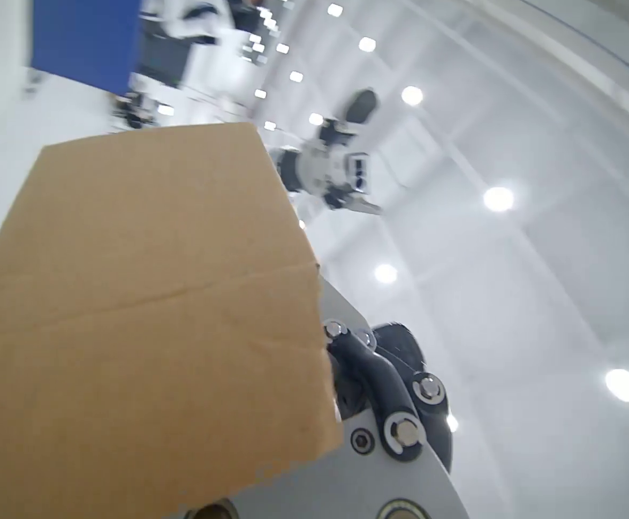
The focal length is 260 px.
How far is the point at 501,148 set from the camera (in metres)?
6.094

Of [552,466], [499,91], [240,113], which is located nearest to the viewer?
[552,466]

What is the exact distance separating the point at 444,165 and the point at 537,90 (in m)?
2.494

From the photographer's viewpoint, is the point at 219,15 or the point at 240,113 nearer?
the point at 219,15

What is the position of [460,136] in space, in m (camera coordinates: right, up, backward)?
(3.880, 3.282, -6.792)

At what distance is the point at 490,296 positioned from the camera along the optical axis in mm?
5942

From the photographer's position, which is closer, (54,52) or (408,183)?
(54,52)

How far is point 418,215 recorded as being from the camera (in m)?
7.660

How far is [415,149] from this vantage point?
759.6 cm

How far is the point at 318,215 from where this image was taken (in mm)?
9446

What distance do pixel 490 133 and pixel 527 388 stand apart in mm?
5863

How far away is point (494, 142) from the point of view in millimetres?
6208

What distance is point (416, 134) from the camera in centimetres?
756.5

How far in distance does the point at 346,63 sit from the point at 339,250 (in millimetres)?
6437

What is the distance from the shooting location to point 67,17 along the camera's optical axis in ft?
2.081

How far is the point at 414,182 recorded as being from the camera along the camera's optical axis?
25.167 feet

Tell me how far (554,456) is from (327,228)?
795.1 cm

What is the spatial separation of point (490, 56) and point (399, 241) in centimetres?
505.6

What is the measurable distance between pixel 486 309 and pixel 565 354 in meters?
1.635

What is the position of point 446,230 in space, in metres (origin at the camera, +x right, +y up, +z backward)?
(3.586, 0.802, -7.024)

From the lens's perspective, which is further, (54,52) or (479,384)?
(479,384)

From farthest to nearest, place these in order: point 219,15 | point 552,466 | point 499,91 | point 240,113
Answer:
1. point 240,113
2. point 499,91
3. point 552,466
4. point 219,15

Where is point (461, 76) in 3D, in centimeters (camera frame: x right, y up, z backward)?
(382.4, 477.1, -651.6)
